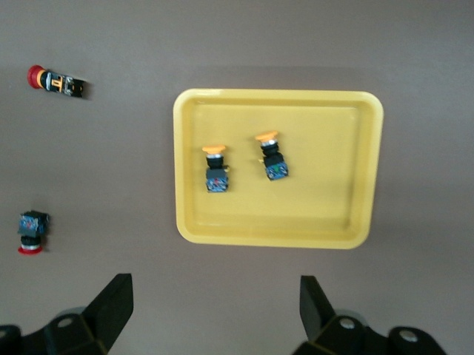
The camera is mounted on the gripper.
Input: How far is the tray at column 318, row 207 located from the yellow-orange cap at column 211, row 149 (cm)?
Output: 21.8 centimetres
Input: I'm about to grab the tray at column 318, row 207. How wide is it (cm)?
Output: Somewhere near 33.3 centimetres.
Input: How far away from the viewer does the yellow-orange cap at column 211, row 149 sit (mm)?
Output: 471 millimetres, roughly.
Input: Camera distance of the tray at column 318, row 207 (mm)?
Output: 515 millimetres or so.
